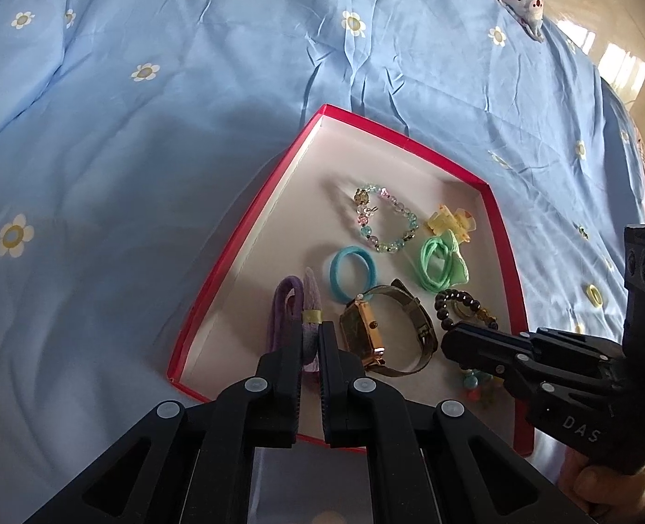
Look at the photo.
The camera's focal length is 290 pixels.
The distance from the yellow clip at [451, 224] to the gold watch at [364, 331] is 13.1 centimeters.
From where the picture was taken, the red box at [249, 221] is about 15.3 centimeters away.
From the lens, the yellow clip at [451, 224] is about 21.5 centimeters away.
Looking through the camera, the spot at pixel [479, 227] is about 26.4 centimeters away.
The Euclidean distance from the spot at pixel [425, 396] to the blue flowered bedsheet at [137, 137] measures 33.2 centimeters.
The image puts the gold watch at [364, 331] at a depth of 14.0 centimeters.
From the spot at pixel [328, 325] to the red box at [249, 221] it is 7.5 centimeters.
